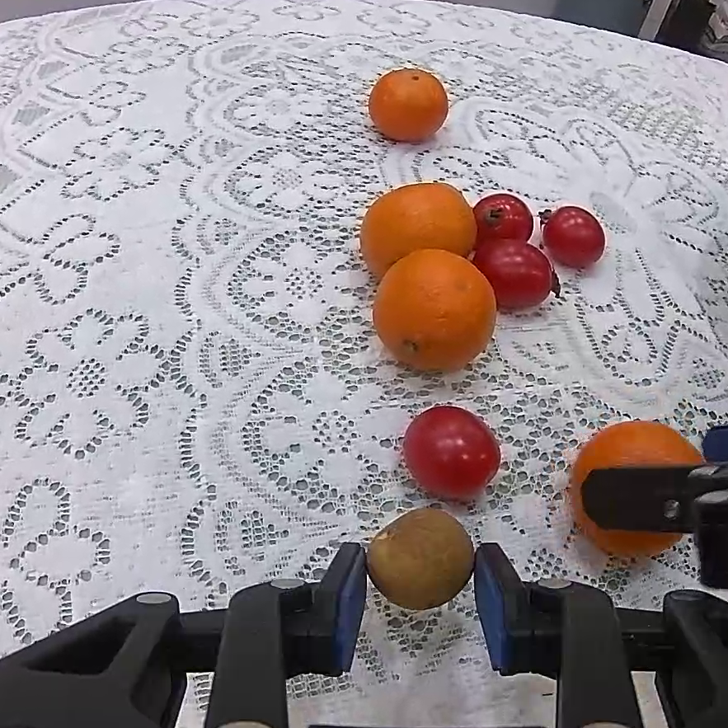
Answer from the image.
Question: Where along the depth axis is the small brown kiwi at (420,557), counting from the camera in inches? Roughly is fine. Just the number.
Answer: 6

Question: I need the width of the small brown kiwi at (420,557). Give it in inches. Roughly is fine. Just the number.
Answer: 1

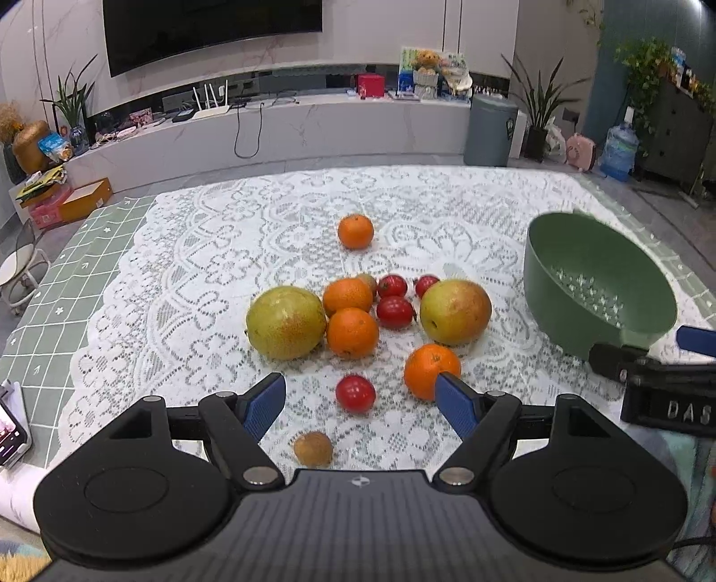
Question: Where along the depth axis is the cherry tomato at (356,393), counting from the camera in inches? Roughly is fine. Just the number.
Answer: 10

